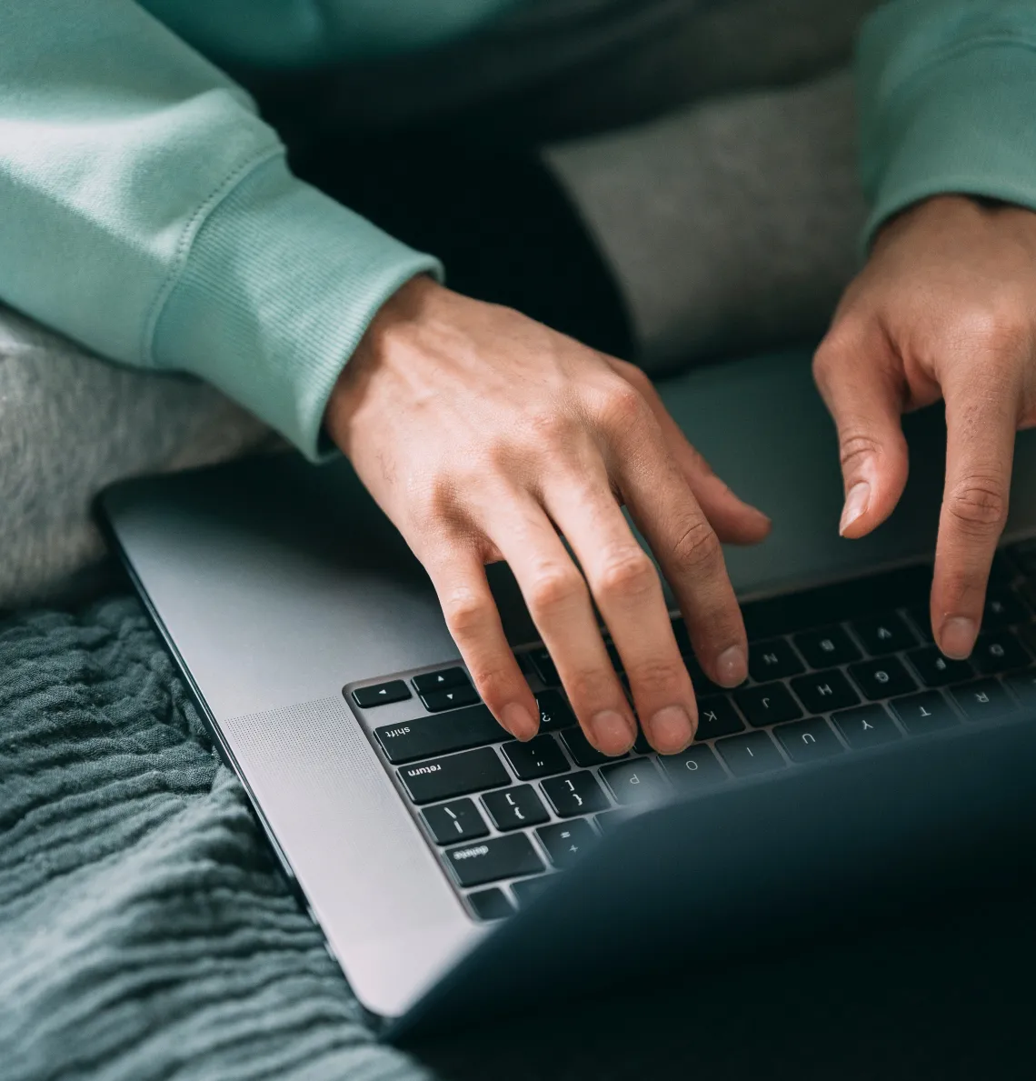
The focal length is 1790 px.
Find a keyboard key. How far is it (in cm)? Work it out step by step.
Pixel: (439, 734)
Endpoints: (379, 743), (498, 725)
Apparent size = √((498 − 379)² + (743 − 725)²) = 120 px
Real size ≈ 3.8 cm
Depth = focal length × real size / apparent size = 1790 × 3.8 / 120 = 56.7 cm
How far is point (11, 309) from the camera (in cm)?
66.5
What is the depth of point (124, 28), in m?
0.66
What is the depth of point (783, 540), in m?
0.66
